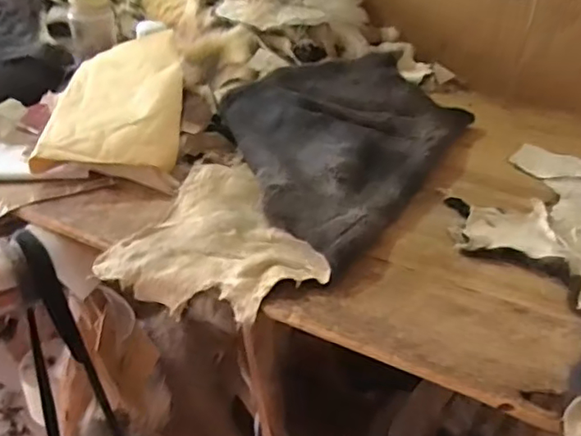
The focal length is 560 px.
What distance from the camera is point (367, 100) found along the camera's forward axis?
0.881 m

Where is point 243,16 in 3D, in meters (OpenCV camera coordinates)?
(-0.083, -0.353, 0.980)

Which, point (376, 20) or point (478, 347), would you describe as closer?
point (478, 347)

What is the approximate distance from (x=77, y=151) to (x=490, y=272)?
55.1 centimetres

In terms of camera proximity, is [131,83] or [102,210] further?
[131,83]

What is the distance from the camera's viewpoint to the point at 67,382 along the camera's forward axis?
0.975 metres

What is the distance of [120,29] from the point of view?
1.132m

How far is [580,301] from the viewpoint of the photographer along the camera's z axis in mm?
618

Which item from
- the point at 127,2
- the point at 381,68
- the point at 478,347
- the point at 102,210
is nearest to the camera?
the point at 478,347

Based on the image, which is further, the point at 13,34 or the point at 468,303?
the point at 13,34

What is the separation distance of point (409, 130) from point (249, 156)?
0.810 ft

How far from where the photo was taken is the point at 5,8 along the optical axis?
111.3cm

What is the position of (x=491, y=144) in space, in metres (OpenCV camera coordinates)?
(0.329, -0.120, 0.913)

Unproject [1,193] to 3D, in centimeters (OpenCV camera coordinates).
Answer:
(-39.1, -3.4, 75.6)

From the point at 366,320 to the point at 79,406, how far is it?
680mm

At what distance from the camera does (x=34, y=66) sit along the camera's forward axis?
3.290 feet

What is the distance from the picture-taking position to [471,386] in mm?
527

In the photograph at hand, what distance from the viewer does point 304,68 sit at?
36.36 inches

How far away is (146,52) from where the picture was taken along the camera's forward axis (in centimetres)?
92.5

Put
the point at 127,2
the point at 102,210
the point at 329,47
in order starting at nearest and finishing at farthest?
the point at 102,210 < the point at 329,47 < the point at 127,2

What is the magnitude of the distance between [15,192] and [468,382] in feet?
2.021

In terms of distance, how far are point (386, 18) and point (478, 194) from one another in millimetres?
477

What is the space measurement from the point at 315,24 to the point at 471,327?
633 millimetres
